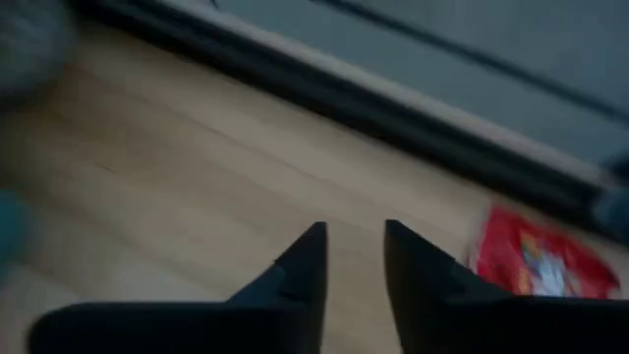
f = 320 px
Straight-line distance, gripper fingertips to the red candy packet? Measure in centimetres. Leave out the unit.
10.3

